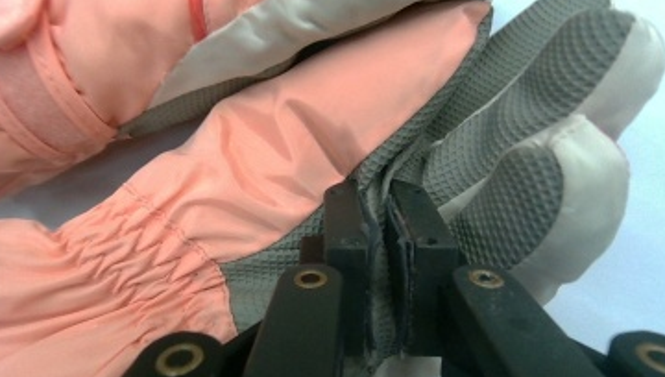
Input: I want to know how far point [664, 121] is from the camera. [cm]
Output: Estimated at 15.0 centimeters.
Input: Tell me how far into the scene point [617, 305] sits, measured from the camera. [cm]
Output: Depth: 12.0 centimeters.
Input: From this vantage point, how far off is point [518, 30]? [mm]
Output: Somewhere near 106 millimeters.
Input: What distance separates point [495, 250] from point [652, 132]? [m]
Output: The distance is about 0.112 meters.
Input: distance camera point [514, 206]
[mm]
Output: It's 80 millimeters away.
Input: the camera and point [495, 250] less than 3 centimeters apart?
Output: No
